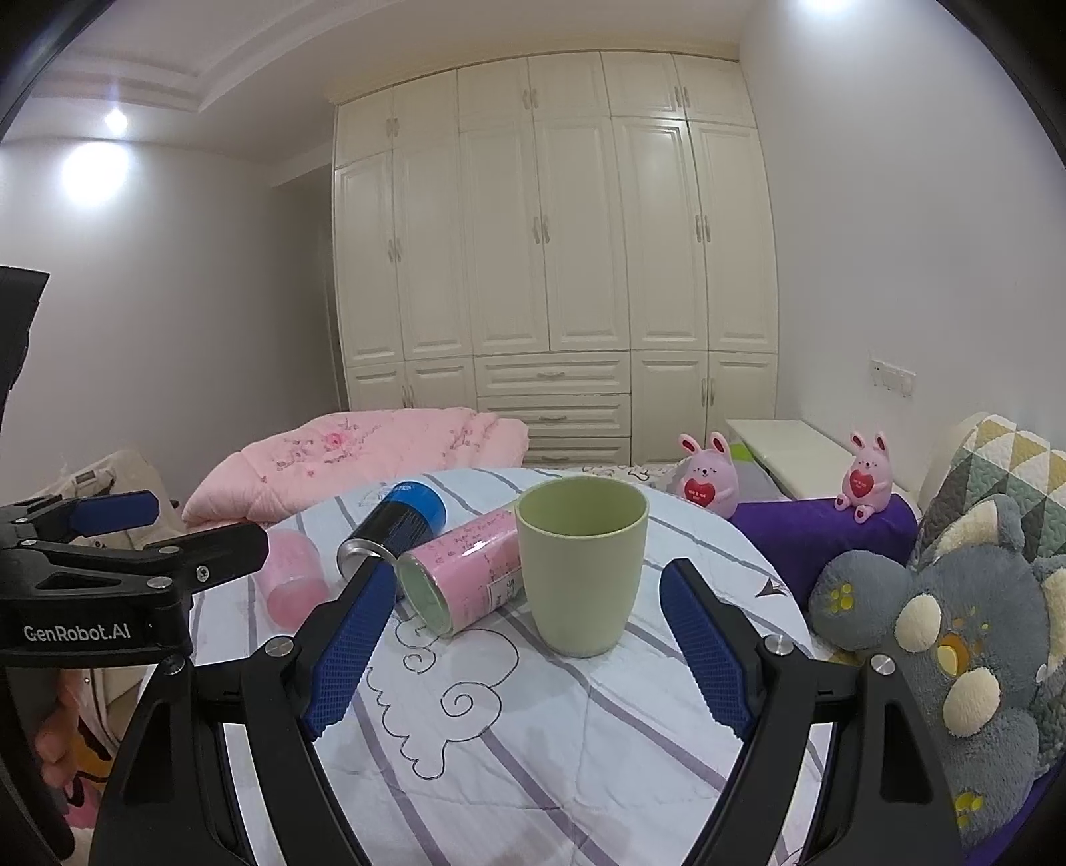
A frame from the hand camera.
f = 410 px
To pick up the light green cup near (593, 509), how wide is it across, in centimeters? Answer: 6.7 cm
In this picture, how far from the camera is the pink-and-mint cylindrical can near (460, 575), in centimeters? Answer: 25.4 cm
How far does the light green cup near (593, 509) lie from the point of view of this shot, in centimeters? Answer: 26.6 cm
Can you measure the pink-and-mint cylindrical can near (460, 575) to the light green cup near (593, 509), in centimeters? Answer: 9.7 cm
